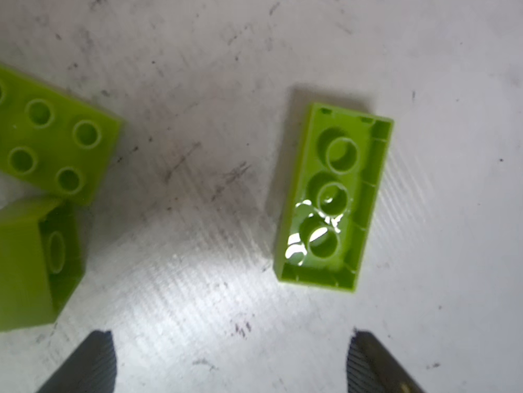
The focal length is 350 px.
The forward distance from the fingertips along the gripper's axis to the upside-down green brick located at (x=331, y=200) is 4.9 cm.
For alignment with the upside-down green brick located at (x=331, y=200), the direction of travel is right.
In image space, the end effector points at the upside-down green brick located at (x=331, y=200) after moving up.
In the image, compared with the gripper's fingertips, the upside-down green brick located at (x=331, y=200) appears higher.
